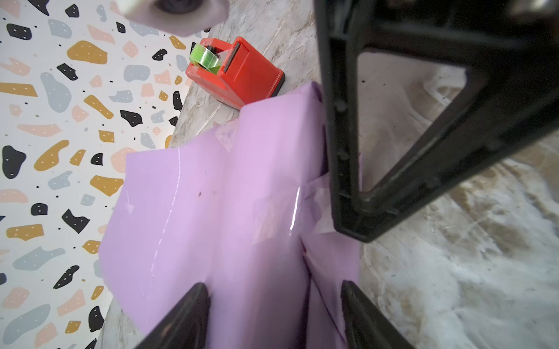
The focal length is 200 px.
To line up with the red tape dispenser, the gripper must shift left.
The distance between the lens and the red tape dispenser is 206 mm.
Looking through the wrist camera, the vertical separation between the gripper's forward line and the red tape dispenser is 97 mm up.
